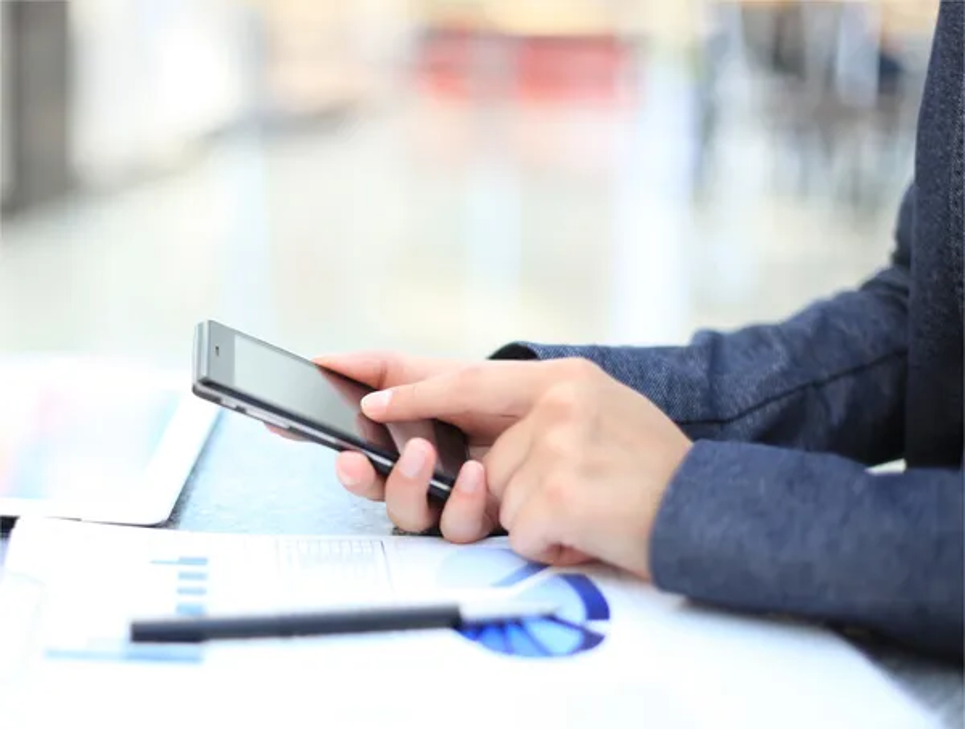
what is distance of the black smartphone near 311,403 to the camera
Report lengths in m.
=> 0.710 meters
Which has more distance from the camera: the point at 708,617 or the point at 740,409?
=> the point at 740,409
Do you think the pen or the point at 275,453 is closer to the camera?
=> the pen
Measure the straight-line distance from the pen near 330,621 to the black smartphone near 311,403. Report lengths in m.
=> 0.110 meters
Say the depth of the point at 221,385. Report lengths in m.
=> 0.673 meters
